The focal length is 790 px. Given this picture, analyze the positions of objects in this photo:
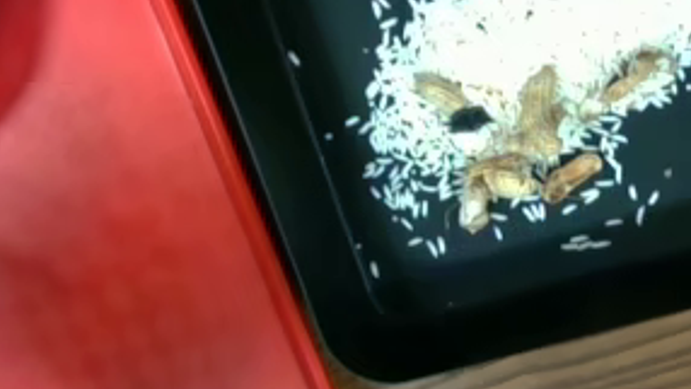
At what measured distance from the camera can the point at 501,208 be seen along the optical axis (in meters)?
0.30

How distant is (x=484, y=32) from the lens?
285 mm

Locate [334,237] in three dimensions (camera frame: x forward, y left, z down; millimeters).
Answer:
(312, 3, 17)

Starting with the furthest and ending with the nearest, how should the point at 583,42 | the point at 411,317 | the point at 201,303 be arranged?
the point at 201,303 → the point at 411,317 → the point at 583,42

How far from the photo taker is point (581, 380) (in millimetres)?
311

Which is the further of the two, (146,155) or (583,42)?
(146,155)

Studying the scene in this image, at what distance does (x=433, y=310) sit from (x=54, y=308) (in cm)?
16.7

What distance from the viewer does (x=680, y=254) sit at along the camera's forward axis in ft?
0.94

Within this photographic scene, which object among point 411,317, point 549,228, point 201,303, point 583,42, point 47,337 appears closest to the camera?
point 583,42

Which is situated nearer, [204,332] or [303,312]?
[303,312]

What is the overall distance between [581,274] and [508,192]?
0.05m

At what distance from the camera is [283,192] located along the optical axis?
0.29 meters

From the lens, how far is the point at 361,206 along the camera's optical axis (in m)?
0.32

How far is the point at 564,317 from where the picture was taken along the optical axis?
0.29 metres

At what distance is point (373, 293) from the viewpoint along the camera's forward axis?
0.32 metres

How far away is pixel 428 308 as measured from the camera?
1.045 ft

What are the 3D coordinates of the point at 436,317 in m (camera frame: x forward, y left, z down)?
(0.318, -0.038, 0.050)

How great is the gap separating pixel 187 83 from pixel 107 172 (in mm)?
53

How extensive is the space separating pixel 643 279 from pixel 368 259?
10.9 centimetres

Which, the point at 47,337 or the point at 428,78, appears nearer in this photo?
the point at 428,78

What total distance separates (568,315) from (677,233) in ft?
0.17

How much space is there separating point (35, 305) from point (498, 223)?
0.21m

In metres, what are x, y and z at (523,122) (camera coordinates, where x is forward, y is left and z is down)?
(0.285, -0.066, -0.027)
